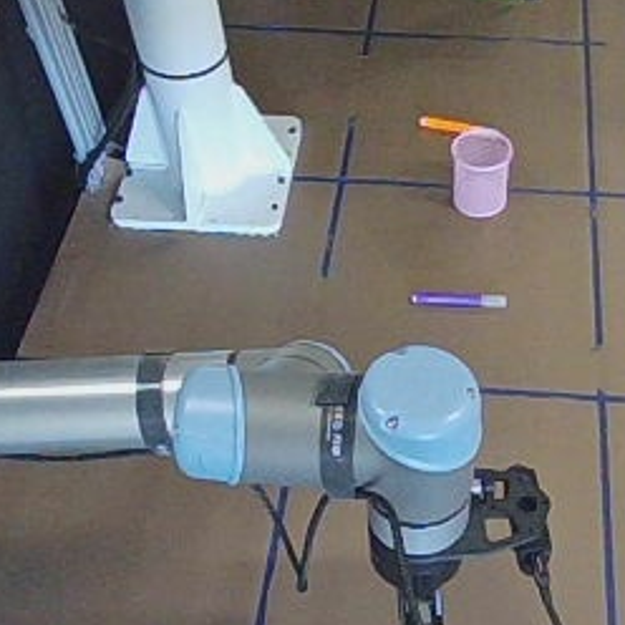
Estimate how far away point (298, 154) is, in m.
1.502
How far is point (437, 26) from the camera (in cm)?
172.4
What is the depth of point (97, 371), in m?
0.718
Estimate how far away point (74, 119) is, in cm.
138.8
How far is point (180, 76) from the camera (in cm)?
127.8
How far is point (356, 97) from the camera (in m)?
1.606
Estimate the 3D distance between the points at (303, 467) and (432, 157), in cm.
103.3
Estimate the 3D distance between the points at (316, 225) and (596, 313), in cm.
44.6
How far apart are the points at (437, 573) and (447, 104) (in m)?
1.110
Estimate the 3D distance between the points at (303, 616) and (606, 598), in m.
0.347
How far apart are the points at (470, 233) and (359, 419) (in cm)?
88.8
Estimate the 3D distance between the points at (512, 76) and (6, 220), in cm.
87.4
